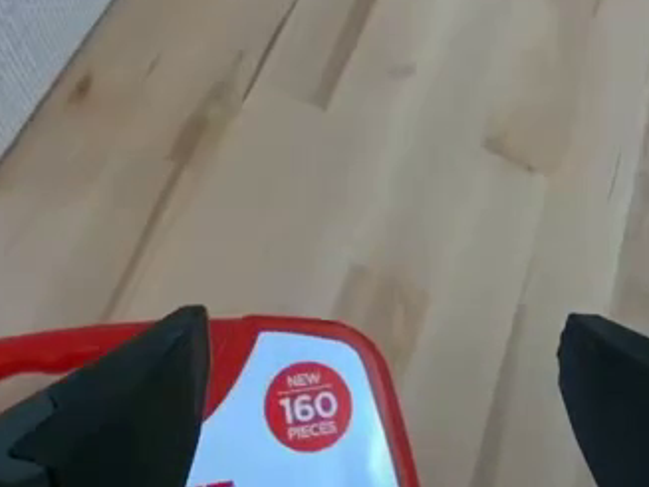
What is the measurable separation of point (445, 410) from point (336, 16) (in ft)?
0.81

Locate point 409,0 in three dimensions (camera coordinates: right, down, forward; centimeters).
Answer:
(5.6, -15.9, 41.6)

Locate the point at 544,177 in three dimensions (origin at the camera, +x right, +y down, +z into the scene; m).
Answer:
(0.131, -0.039, 0.380)

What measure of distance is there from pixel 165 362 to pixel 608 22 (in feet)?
1.44

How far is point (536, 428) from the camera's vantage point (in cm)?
33.2

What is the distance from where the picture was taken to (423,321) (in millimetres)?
344

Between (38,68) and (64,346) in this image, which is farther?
(38,68)

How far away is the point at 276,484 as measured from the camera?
0.22 m

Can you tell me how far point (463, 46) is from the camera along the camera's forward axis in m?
0.41

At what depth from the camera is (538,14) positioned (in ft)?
1.39

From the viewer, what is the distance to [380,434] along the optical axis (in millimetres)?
232

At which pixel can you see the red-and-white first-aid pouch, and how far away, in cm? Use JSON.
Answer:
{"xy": [284, 426], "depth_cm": 22.9}

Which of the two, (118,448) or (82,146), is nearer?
(118,448)

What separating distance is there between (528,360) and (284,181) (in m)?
0.16

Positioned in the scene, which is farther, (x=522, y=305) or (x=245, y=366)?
(x=522, y=305)

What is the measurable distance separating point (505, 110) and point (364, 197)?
10.9 cm

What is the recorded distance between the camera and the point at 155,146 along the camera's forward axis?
0.36 m

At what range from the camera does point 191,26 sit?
0.39 meters
